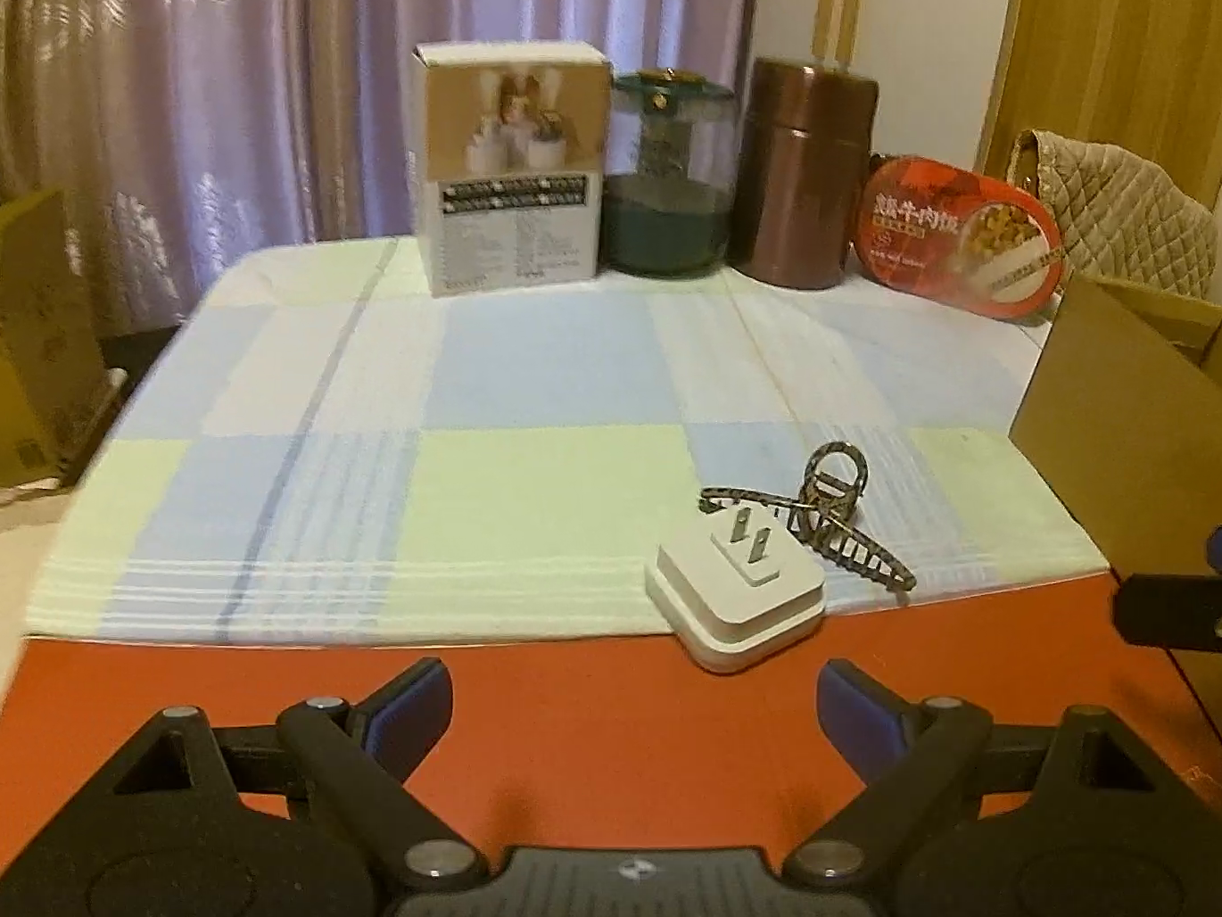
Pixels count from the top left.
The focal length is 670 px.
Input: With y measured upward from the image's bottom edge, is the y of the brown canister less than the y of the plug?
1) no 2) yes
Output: 1
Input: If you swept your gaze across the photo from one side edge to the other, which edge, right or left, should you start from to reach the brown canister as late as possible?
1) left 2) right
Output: 1
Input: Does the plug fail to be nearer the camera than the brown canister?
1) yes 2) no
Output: 2
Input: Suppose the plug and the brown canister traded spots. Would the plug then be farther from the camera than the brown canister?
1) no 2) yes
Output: 2
